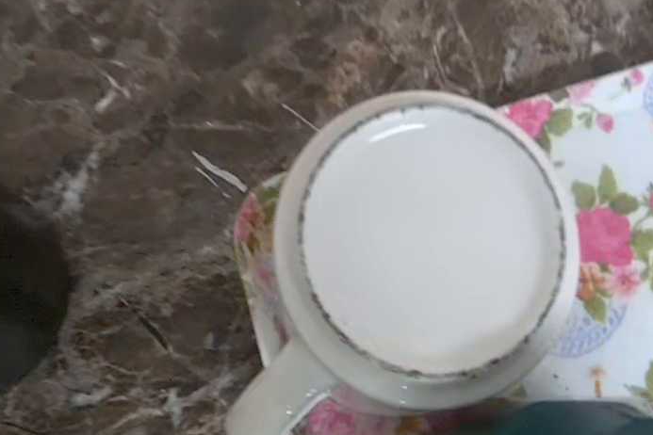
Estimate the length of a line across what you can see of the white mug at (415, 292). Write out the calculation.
True size: about 8.1 cm
Opposite edges: (389, 411), (460, 96)
Size in pixels = sqrt((460 - 389)^2 + (411 - 96)^2) = 323 px
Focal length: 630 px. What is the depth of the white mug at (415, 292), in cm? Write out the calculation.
Distance from the camera = focal length * true size / size in pixels = 630 * 8.1 / 323 = 15.8 cm
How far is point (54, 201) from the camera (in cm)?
25.6
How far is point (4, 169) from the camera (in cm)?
25.9
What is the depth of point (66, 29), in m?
0.270
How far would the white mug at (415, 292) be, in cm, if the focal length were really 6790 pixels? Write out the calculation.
Distance from the camera = focal length * true size / size in pixels = 6790 * 8.1 / 323 = 170.3 cm
